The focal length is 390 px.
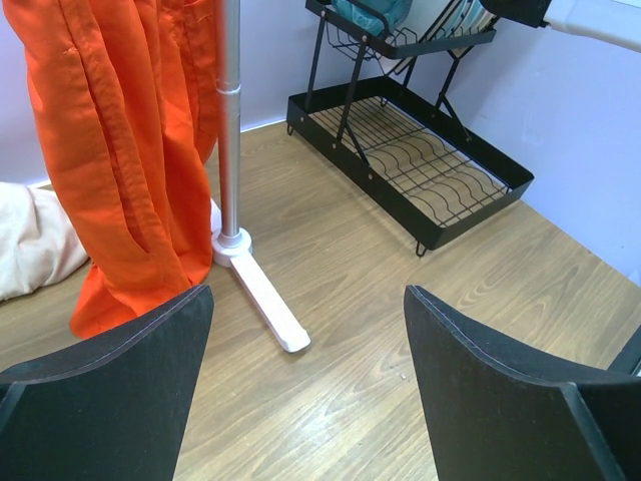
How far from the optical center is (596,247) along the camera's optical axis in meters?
0.73

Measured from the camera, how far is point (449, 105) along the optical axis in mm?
785

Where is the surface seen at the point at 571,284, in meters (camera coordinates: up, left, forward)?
(-0.064, -0.412, 0.645)

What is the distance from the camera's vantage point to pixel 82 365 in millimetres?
75

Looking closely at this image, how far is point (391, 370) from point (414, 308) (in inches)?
14.90

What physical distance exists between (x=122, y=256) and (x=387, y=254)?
408 millimetres

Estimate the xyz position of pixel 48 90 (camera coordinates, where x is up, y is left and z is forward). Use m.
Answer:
(0.074, 0.132, 0.187)

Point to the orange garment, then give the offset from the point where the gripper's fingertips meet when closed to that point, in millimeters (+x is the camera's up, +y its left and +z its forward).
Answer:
(121, 150), offset (74, 112, 79)

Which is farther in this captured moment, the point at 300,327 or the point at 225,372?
the point at 300,327

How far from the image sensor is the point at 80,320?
0.45 m

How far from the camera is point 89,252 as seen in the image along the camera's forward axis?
0.31 meters

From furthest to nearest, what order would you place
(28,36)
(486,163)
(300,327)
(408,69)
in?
(408,69) > (486,163) > (300,327) > (28,36)

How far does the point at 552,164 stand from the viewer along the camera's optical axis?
744 millimetres

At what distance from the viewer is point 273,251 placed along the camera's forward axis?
23.01 inches

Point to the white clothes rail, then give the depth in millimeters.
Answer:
(255, 276), 523 millimeters

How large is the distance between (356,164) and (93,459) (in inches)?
24.62

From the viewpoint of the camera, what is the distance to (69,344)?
0.44m

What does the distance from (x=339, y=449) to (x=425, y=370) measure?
0.34m
